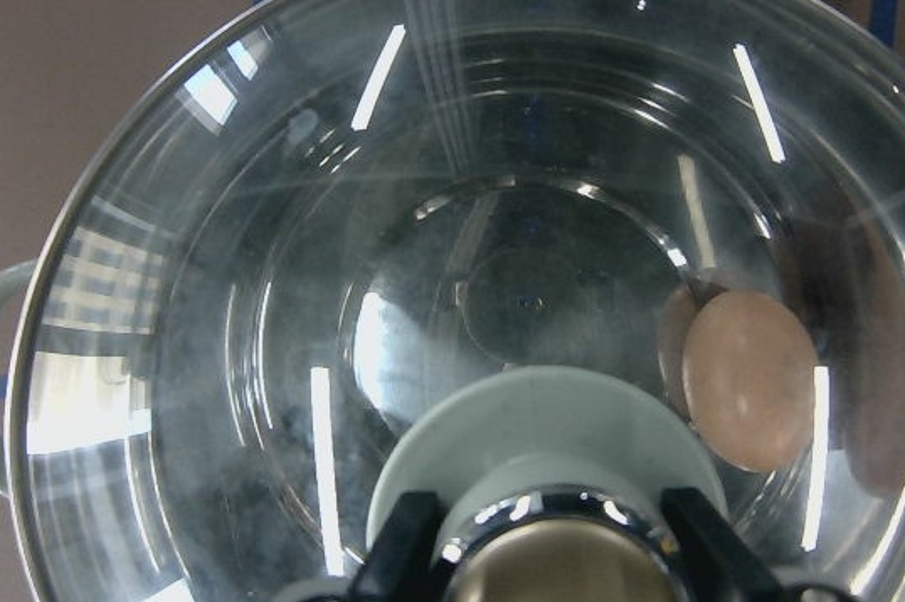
(1) If the photo is revealed on screen with an upward wipe, which of the egg at column 747, row 350 or the lid shows up first?
Solution: the egg
(2) Counting pixel rows from the top of the image, which of the egg at column 747, row 350 or the lid has the lower row index?
Solution: the lid
(3) If sunlight bounced off a mirror at the egg at column 747, row 350 and landed on the lid, which way in the frame would the reflected light travel, left or right?
Solution: left
(4) A bar sliding in from the left side of the image would reach which one last, the lid or the egg at column 747, row 350?
Solution: the egg
